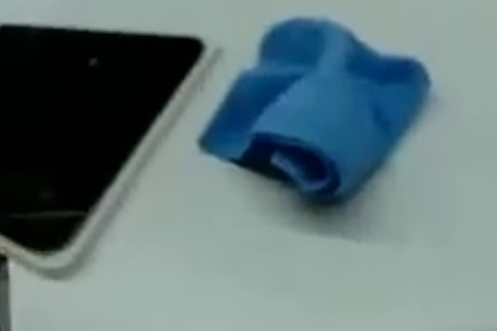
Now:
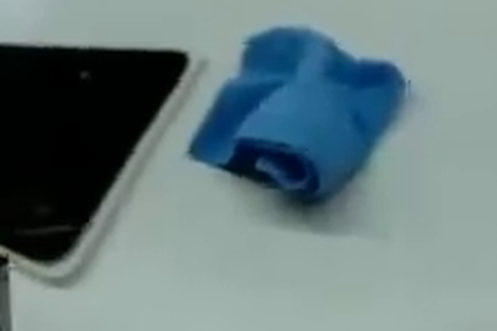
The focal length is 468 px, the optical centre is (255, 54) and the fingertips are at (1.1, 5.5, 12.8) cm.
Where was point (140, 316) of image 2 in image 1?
[142, 315]
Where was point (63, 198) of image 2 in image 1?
[65, 185]
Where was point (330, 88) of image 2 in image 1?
[351, 83]
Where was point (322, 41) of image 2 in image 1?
[342, 32]
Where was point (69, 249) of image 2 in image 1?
[70, 239]
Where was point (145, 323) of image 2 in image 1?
[146, 322]
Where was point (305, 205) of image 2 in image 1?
[322, 206]
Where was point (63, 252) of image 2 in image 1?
[62, 241]
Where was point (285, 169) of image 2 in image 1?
[303, 168]
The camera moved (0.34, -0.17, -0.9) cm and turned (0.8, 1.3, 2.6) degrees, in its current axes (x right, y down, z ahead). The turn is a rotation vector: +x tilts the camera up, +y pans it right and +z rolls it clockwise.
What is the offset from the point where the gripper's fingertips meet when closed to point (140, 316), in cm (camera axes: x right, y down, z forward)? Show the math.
Match in image 1: (142, 315)
Lens distortion: too large to triangulate
Depth ≈ 16.2 cm
Right of the camera ≈ -4.6 cm
Down from the camera ≈ 10.5 cm
Offset = (right, down, depth) - fingertips = (-4.6, 10.5, 16.2) - (1.1, 5.5, 12.8) = (-5.7, 5.0, 3.4) cm
Would closing now pinch that exact spot? no
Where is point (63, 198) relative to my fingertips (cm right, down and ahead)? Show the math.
Match in image 1: (65, 185)
Lens distortion: too large to triangulate
Depth ≈ 21.5 cm
Right of the camera ≈ -9.8 cm
Down from the camera ≈ 7.3 cm
Offset = (right, down, depth) - fingertips = (-9.8, 7.3, 21.5) - (1.1, 5.5, 12.8) = (-10.9, 1.8, 8.7) cm
Would closing now pinch that exact spot? no
